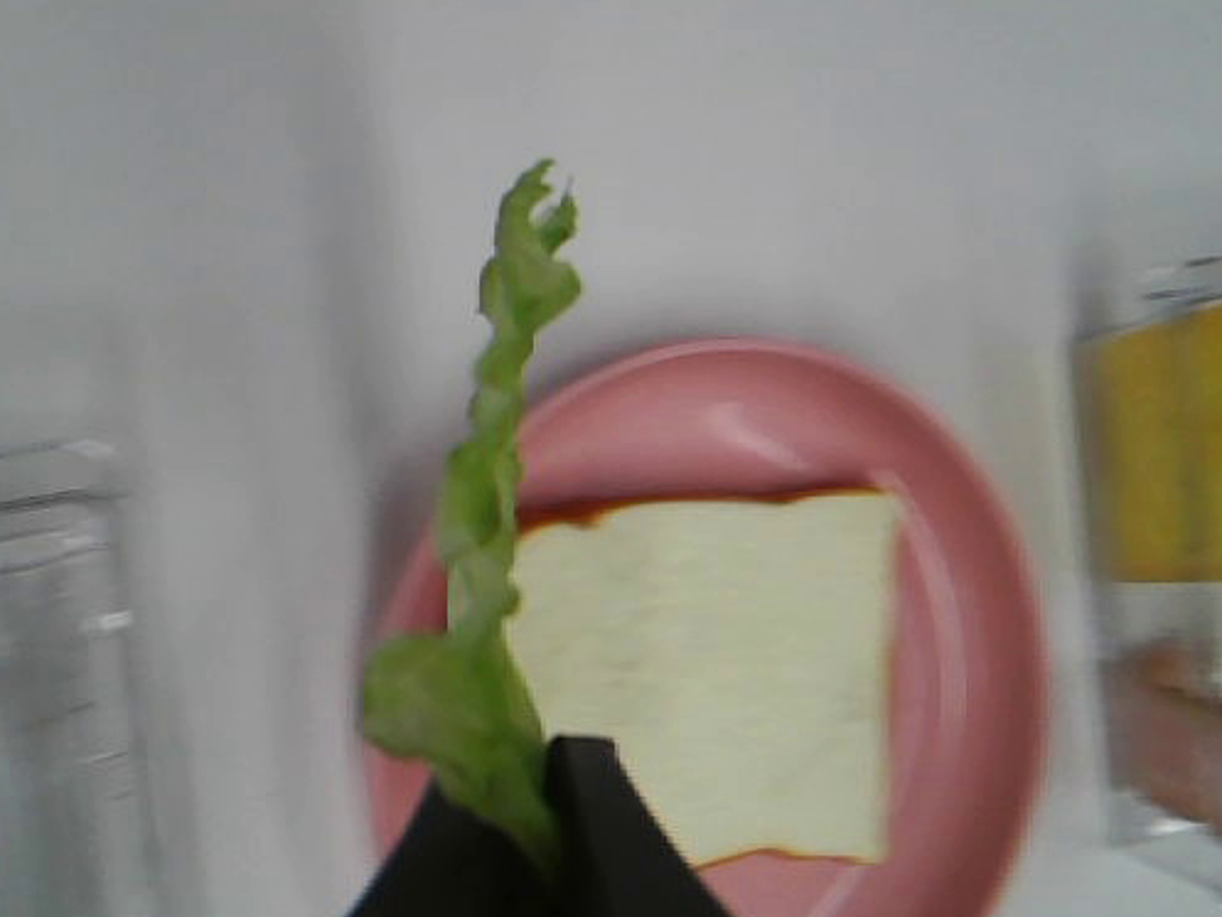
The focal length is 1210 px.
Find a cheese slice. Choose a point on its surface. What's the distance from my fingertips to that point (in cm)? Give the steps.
Where the fingertips would meet: at (516, 825), depth ≈ 12.1 cm
Cheese slice: at (709, 635), depth ≈ 32.8 cm
Ahead = object depth - fingertip depth = 32.8 - 12.1 = 20.7 cm
Right of the fingertips ≈ 5.2 cm
Down from the fingertips ≈ 0.3 cm
Total distance = √(ahead² + right² + down²) = √(20.7² + 5.2² + 0.3²) = 21.3 cm
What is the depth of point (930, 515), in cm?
36.3
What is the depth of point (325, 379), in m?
0.32
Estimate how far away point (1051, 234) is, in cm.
40.5
